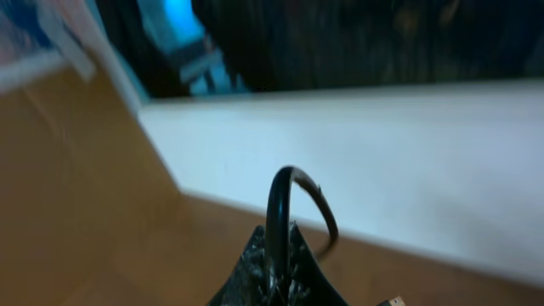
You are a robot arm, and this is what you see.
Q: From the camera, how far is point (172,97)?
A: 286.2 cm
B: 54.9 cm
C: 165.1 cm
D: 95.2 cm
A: D
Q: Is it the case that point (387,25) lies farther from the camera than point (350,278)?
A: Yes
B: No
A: B
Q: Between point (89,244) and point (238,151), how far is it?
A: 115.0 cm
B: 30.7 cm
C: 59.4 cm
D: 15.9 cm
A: C
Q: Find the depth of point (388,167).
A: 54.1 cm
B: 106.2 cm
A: A
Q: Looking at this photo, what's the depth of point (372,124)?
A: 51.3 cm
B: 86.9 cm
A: A
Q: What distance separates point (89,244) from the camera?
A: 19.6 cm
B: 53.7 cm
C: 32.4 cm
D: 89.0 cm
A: D
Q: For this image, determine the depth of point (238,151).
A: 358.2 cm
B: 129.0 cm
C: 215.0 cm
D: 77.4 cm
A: D
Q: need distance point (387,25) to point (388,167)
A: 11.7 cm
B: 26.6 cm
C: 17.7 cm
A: B
